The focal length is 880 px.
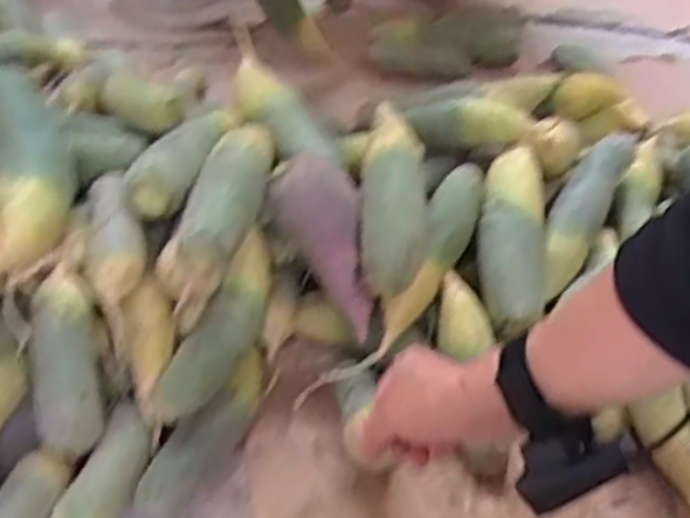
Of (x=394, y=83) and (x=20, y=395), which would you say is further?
(x=394, y=83)

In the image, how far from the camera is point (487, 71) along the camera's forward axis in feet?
4.147

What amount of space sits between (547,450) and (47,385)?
434 millimetres

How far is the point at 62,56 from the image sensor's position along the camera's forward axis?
117.2 cm

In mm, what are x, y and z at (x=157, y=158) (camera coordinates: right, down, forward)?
(-168, -90, 820)

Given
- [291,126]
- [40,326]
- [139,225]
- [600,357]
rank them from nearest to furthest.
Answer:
[600,357], [40,326], [139,225], [291,126]

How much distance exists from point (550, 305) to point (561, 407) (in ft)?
1.217

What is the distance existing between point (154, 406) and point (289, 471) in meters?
0.131

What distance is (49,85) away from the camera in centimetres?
113.3

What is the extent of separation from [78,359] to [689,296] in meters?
0.531

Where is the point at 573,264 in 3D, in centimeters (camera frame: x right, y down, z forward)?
(22.9, 0.6, 86.8)

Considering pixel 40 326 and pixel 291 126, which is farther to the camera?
pixel 291 126

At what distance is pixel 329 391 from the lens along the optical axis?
2.634ft

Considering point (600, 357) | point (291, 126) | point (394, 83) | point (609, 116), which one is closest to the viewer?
point (600, 357)

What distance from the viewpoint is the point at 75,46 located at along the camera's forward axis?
4.153 ft

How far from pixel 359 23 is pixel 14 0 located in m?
0.465

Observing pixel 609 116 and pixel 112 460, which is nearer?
pixel 112 460

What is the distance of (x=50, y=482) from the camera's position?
746mm

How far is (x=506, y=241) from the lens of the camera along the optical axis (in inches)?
32.31

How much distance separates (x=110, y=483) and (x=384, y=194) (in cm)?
34.3

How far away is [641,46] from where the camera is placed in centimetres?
141.3

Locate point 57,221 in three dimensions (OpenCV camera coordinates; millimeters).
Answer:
(-251, -32, 804)

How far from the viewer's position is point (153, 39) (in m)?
1.339
